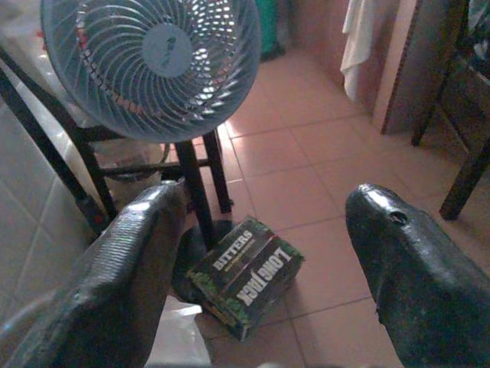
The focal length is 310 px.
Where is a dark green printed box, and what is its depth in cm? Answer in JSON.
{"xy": [245, 277], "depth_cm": 70.5}
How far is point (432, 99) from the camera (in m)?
1.007
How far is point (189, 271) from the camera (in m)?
0.721
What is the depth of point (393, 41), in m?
1.053
